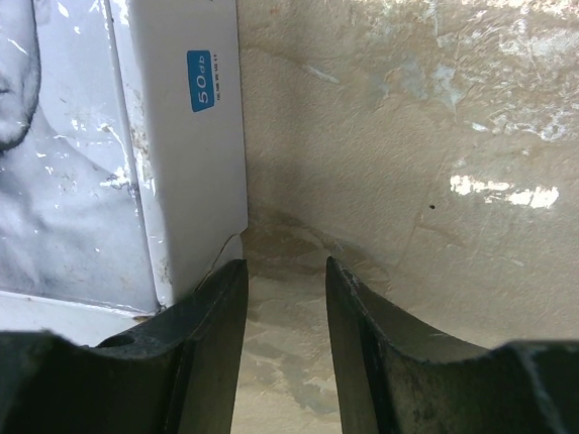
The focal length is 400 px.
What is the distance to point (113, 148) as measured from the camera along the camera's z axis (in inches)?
3.77

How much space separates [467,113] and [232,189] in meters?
0.082

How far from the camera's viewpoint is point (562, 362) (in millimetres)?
32

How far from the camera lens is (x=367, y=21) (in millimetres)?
123

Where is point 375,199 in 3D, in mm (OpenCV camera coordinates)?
(31, -6, 144)

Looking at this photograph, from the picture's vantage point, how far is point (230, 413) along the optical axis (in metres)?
0.115

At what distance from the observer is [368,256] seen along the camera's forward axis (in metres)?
0.154

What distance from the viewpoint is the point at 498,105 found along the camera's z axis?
0.122 meters

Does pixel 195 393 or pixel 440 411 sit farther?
pixel 195 393

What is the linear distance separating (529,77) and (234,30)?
0.305 feet

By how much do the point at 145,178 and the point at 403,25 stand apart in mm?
89

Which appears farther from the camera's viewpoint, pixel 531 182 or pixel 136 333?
pixel 531 182

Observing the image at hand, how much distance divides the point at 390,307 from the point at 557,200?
0.075m

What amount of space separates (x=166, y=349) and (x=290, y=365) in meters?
0.132

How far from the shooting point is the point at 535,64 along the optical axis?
0.116 metres

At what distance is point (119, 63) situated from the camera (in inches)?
3.45

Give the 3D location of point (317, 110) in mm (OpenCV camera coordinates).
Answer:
(10, -37, 137)

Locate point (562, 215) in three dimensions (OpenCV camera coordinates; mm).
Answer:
(89, -1, 129)

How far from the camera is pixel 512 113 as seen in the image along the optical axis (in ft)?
0.400

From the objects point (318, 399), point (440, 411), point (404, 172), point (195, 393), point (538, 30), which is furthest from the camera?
point (318, 399)

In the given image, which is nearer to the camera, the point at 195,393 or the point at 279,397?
the point at 195,393

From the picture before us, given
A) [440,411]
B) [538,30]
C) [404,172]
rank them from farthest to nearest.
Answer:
[404,172] > [538,30] > [440,411]

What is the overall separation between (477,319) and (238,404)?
12.7 centimetres
